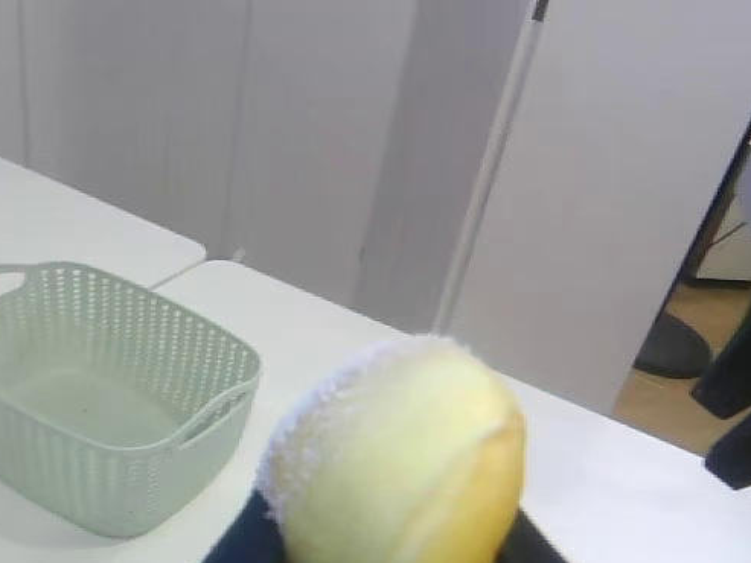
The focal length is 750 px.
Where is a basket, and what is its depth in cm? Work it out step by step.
Location: (87, 388)
Edges: (19, 492), (122, 280)
Size in the image = √((122 − 19)² + (492 − 280)²) = 236 px
Physical size ≈ 17.4 cm
Distance = focal length × physical size / size in the image = 750 × 17.4 / 236 = 55.3 cm
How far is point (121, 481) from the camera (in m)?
0.441
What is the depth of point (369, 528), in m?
0.086
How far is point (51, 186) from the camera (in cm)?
88.5
